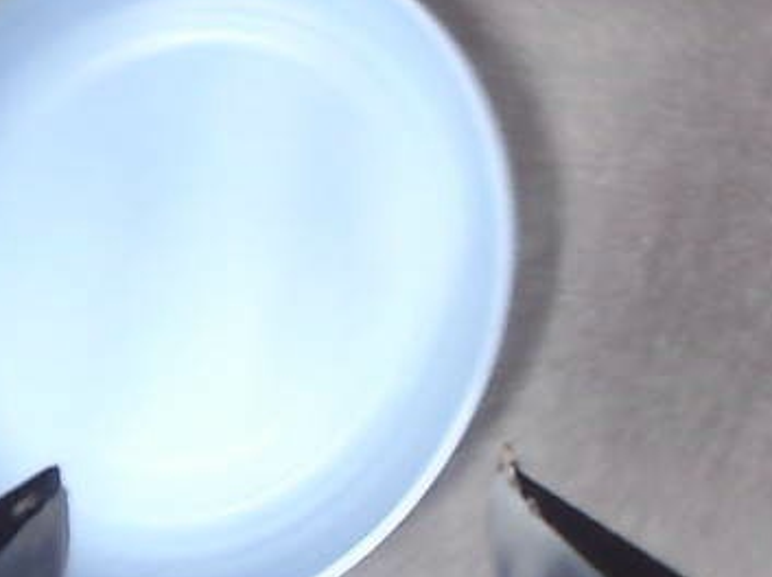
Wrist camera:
Robot, how far forward along the tool axis is the plate located at <438, 110> from your fingertips? Use cm. Round it. Answer in JSON.
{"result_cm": 16}
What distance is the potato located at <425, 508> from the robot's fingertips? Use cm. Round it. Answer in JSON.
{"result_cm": null}
